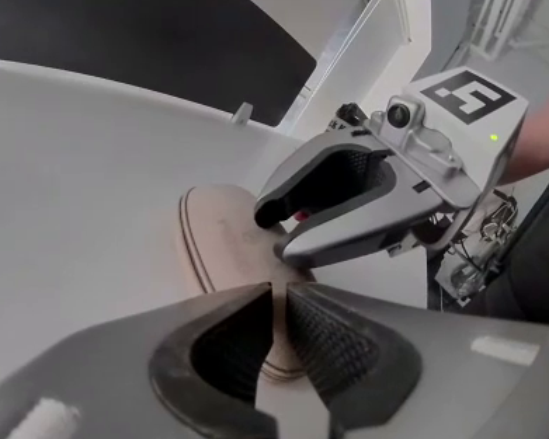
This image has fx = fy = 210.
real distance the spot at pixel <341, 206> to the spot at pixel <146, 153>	0.238 metres.
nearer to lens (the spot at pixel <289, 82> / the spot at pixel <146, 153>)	The spot at pixel <146, 153>.
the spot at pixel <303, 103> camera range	0.998 metres.
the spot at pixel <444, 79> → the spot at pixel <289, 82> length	0.488 metres.
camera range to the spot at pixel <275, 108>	0.553 metres.
